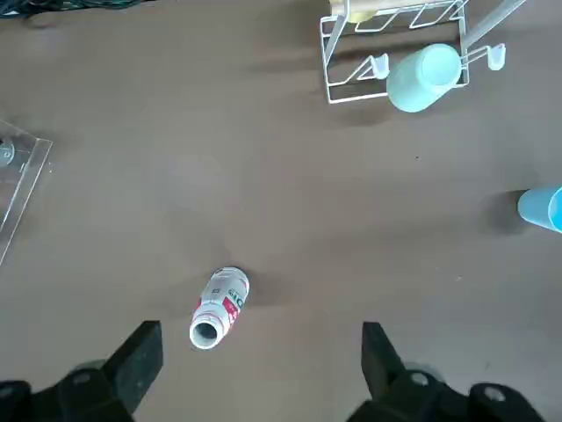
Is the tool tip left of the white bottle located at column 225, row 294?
No
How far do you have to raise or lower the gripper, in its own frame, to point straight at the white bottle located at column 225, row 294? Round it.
Down: 4 in
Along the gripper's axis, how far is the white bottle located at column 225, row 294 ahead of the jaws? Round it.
12 in
